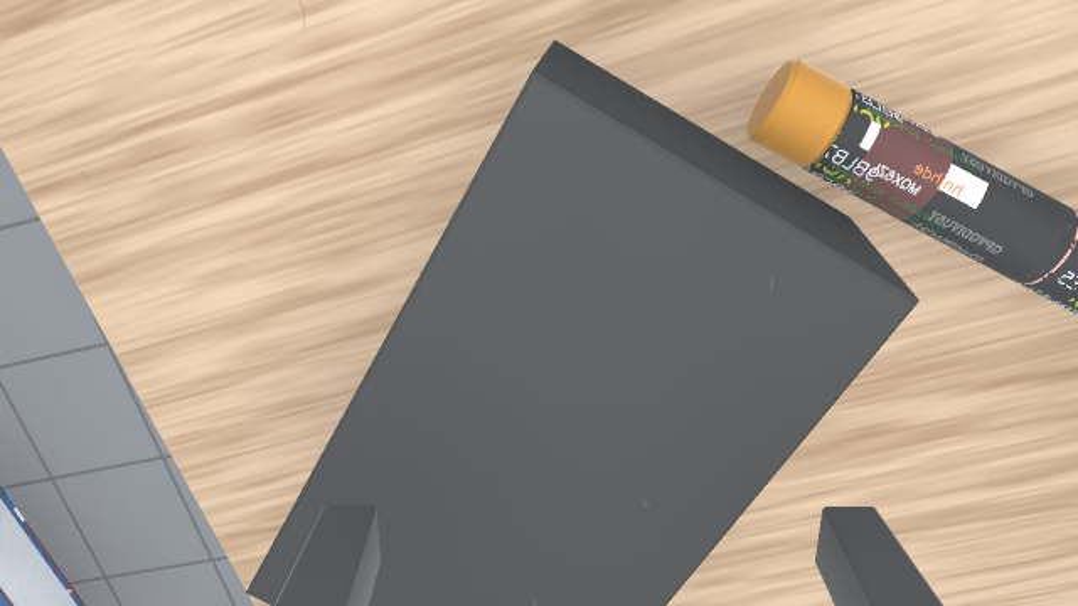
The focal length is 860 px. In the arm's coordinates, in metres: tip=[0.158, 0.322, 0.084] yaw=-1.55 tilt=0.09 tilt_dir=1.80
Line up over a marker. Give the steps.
Marker: at (920, 179)
Going straight down, the gripper lands at: (599, 497)
Error right in the image ≈ 0.060 m
Error up in the image ≈ 0.055 m
Image right, in the arm's axes = (cos(yaw), sin(yaw)) = (cos(-1.55), sin(-1.55)) = (0.021, -1.000)
Image up, in the arm's axes = (-sin(yaw), cos(yaw)) = (1.000, 0.021)
Move = error right · image right + error up · image up = 0.060 · (0.021, -1.000) + 0.055 · (1.000, 0.021) = (0.056, -0.059) m
Goal = tip + move = (0.158, 0.322) + (0.056, -0.059) = (0.214, 0.263) m
Distance to move = √(0.056² + (-0.059)²) = 0.081 m
Lined up already (within 0.02 m)? 0.081 ≥ 0.02, so no
